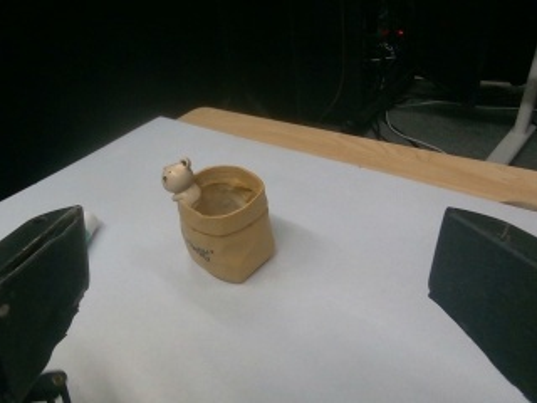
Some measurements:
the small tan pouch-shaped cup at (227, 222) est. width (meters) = 0.077
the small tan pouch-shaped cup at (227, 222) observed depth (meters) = 0.276
